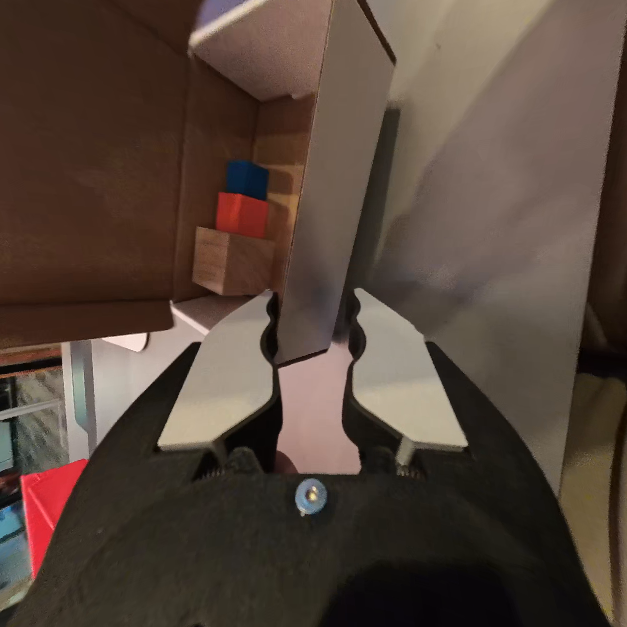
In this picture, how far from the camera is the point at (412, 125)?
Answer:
13.6 cm
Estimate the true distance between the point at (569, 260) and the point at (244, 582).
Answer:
14.6 cm
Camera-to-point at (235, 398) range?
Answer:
7.2 cm
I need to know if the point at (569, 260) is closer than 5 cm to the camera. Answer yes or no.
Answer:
no
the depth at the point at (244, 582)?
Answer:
4.0 cm
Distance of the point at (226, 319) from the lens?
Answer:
10.3 cm
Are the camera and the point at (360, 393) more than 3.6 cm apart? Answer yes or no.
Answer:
yes
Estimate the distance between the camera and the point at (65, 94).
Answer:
11.5 cm
